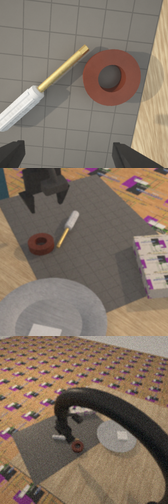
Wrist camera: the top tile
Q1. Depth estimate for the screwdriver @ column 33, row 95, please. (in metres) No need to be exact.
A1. 0.15 m.

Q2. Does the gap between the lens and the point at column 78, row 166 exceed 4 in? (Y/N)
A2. Y.

